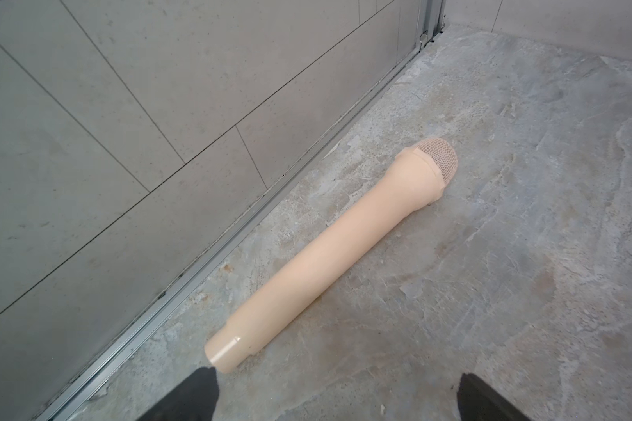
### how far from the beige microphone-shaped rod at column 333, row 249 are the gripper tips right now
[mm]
I'd put it at 103 millimetres.

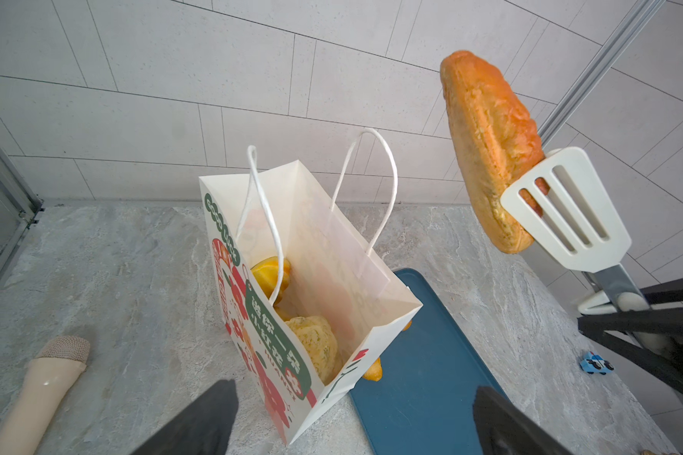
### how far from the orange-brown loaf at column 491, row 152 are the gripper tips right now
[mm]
I'd put it at 167 millimetres.

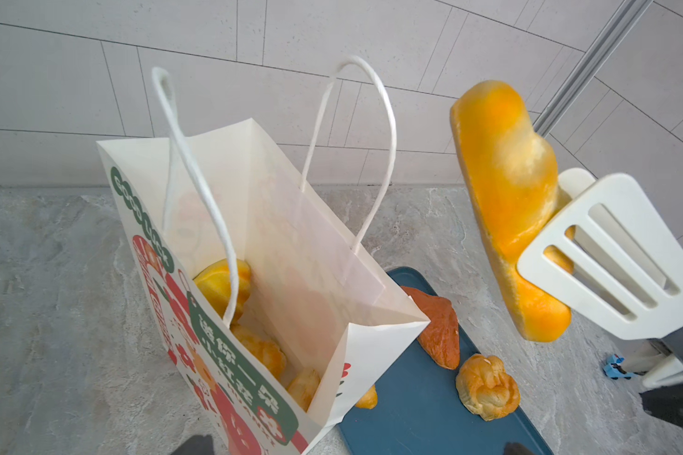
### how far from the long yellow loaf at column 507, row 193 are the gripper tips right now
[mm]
I'd put it at 111 millimetres.

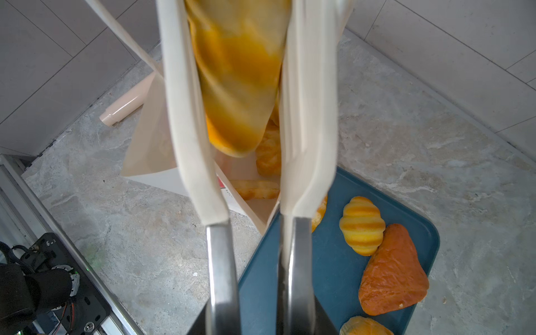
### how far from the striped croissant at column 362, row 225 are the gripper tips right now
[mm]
I'd put it at 270 millimetres.

